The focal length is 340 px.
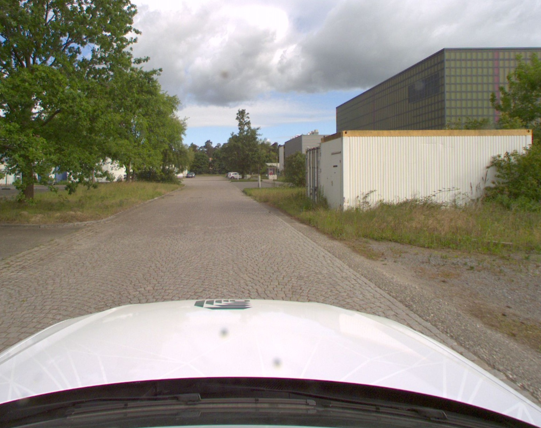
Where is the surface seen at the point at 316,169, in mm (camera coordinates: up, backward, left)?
(1874, -14561, -1810)

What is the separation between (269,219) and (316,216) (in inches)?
63.4

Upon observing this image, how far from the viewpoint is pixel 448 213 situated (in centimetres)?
963

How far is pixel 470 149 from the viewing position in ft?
39.1

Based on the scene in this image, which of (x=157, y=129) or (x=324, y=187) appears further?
(x=157, y=129)

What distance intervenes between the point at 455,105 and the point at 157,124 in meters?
23.0

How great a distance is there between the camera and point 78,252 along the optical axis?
680 cm

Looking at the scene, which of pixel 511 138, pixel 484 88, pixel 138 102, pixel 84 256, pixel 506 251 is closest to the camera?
pixel 84 256

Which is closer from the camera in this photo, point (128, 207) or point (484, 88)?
point (128, 207)

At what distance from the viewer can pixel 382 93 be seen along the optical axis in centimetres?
3568

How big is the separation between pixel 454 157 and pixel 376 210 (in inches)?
142

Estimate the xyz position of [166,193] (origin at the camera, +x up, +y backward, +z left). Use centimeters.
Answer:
(153, -2552, 817)

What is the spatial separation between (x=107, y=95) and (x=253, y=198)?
1198 centimetres

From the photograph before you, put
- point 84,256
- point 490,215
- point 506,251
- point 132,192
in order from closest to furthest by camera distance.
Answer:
point 84,256
point 506,251
point 490,215
point 132,192

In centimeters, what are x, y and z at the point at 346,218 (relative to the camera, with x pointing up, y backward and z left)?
(-8, -988, -199)

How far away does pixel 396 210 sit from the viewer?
10129mm

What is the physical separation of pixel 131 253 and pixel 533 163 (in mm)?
11731

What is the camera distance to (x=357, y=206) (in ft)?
36.9

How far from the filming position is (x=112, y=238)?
26.7ft

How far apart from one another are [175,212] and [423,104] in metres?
24.1

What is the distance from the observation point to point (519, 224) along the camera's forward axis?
9.21m

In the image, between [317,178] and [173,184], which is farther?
[173,184]

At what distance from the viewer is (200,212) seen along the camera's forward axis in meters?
13.8
